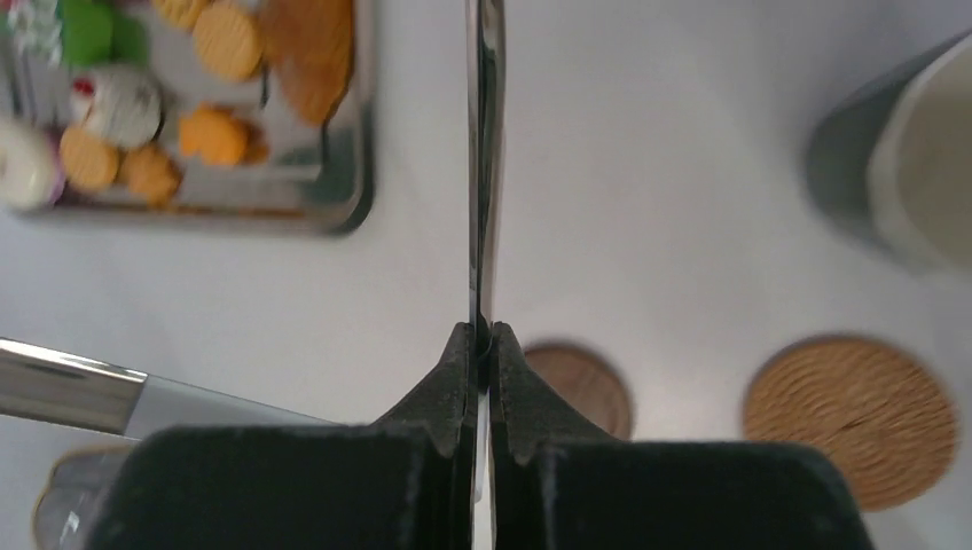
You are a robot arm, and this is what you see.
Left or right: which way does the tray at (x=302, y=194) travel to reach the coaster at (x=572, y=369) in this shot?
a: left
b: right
b
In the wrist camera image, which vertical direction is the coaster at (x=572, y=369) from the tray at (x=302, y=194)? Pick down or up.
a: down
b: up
a
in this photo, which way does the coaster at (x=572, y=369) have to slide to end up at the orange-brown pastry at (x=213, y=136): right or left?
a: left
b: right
a
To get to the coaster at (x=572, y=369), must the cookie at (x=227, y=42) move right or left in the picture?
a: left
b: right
b
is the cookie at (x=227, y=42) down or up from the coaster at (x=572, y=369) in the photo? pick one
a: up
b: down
a
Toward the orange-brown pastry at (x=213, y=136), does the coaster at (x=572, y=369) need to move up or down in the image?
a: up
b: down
a
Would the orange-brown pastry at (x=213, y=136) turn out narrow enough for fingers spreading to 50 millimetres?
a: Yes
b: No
a
